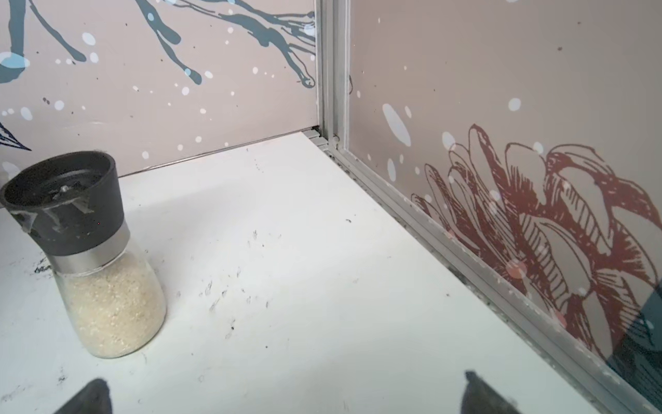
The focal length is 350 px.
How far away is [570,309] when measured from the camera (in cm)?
31.9

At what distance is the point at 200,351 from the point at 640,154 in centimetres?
31.5

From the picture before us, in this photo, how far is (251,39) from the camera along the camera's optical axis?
47.5 cm

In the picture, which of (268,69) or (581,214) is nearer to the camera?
(581,214)

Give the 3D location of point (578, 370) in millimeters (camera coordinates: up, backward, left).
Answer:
(-114, -291, -182)

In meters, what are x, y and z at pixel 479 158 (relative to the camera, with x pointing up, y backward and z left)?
(0.044, -0.353, -0.138)

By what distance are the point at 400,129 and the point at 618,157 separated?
0.23 m

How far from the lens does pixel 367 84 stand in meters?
0.49

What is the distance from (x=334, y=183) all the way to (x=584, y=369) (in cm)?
26.6

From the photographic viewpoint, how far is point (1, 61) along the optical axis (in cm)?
35.6

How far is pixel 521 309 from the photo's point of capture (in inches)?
13.34

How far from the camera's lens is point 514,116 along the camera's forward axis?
310 mm

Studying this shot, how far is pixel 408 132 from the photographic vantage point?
17.18 inches

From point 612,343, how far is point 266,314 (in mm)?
264

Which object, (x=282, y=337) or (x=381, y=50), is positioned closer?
(x=282, y=337)

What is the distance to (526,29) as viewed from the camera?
0.912 ft

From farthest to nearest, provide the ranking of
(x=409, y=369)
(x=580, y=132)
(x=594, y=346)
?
(x=594, y=346) → (x=580, y=132) → (x=409, y=369)

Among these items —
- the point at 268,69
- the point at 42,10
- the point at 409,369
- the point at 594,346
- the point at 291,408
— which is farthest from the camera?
the point at 268,69

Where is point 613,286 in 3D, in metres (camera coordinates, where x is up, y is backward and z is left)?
(-0.054, -0.283, -0.201)

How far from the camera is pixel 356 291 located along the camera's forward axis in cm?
29.6

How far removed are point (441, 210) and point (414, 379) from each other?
0.731 feet

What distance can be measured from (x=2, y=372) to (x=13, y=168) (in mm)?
301

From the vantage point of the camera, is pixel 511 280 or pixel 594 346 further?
pixel 511 280
